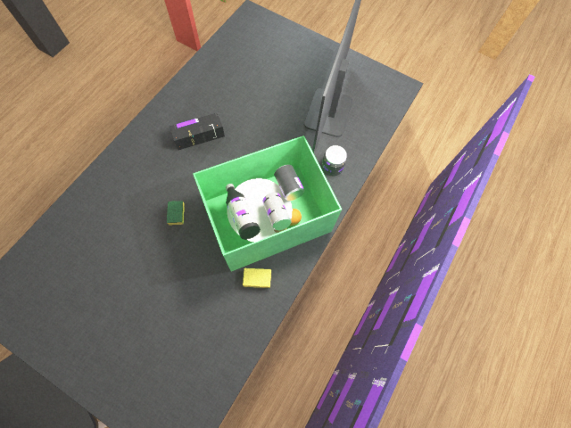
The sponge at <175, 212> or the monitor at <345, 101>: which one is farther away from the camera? The monitor.
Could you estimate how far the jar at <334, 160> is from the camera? 4.5 ft.
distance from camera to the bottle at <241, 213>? 3.8 ft.
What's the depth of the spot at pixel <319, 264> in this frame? 6.6 ft.
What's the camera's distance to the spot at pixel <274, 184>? 4.3 ft.
